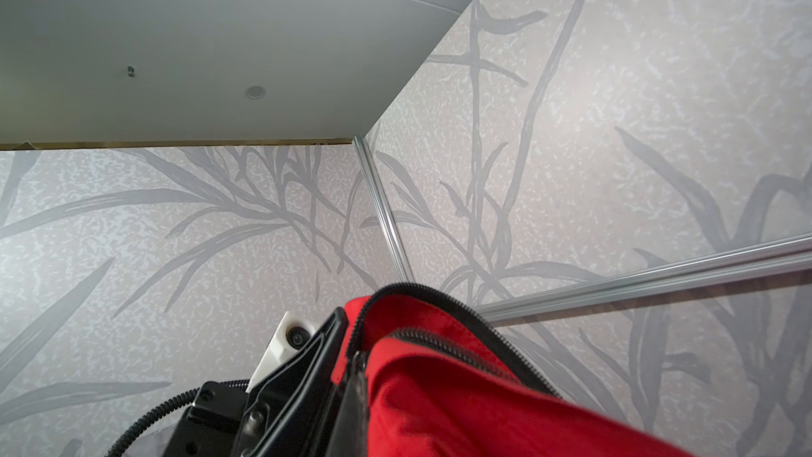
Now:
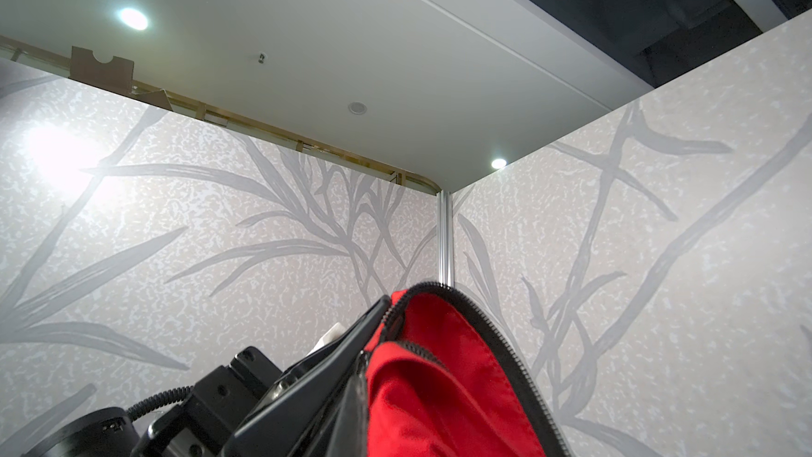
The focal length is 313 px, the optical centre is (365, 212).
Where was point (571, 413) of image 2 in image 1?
[502, 267]
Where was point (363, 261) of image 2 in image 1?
[304, 225]
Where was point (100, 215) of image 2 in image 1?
[9, 281]
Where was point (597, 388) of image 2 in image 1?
[513, 239]
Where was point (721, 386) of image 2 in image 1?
[583, 193]
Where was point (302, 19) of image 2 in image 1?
[159, 15]
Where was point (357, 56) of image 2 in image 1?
[234, 38]
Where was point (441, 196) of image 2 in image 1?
[356, 142]
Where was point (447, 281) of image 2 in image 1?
[385, 215]
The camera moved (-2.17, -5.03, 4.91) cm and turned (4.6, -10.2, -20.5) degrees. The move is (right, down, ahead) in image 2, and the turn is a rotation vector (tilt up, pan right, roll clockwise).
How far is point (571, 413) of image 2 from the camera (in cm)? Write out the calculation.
In image 1: (502, 267)
Lens distortion: small, but non-square pixels can throw off triangulation
Estimated depth ≈ 53.1 cm
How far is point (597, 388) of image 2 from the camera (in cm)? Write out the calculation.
In image 1: (513, 239)
Lens distortion: small, but non-square pixels can throw off triangulation
Estimated depth ≈ 50.6 cm
